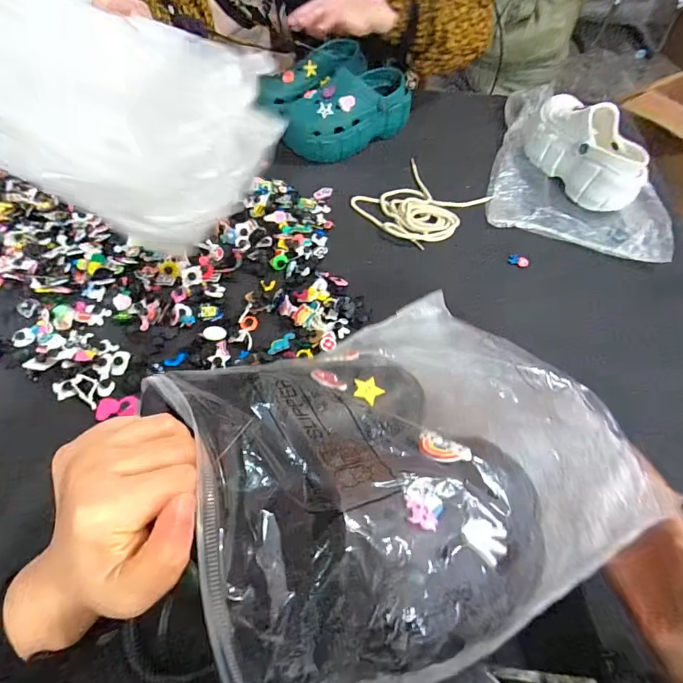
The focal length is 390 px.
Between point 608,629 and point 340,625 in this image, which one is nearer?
point 340,625

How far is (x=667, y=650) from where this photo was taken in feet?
0.976

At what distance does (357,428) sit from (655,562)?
0.891 feet

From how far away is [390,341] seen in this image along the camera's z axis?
452 millimetres

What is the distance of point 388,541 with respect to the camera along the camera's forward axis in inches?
8.15

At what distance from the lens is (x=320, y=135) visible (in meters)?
0.692

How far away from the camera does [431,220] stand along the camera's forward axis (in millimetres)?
640

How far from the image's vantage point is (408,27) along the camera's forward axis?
69.0 cm

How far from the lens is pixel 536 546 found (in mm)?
253

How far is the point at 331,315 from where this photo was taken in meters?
0.541

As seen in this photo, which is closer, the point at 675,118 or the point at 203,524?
the point at 203,524

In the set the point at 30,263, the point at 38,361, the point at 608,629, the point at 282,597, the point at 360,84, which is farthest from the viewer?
the point at 360,84

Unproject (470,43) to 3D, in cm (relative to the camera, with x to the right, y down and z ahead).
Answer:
(24.0, -55.6, 73.4)

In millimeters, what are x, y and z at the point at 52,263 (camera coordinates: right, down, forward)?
(-415, -112, 566)

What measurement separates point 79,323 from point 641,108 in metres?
1.712

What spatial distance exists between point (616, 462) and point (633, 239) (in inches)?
17.48

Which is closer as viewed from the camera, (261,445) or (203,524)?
(203,524)

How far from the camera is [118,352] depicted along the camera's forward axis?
50.4 centimetres

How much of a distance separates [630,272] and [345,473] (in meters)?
0.593

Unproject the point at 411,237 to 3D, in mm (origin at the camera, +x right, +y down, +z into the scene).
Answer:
(109, -163, 617)

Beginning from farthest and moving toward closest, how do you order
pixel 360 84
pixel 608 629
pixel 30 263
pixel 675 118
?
pixel 675 118 > pixel 360 84 > pixel 30 263 > pixel 608 629

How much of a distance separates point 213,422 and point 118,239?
496 millimetres

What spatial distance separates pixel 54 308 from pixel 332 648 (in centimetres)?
54.5
